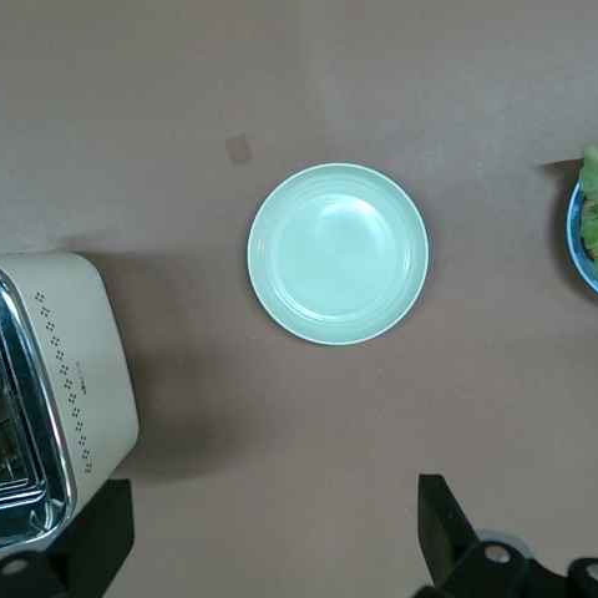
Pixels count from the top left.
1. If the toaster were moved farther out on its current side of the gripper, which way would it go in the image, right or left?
Left
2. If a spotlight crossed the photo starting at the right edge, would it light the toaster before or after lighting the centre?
After
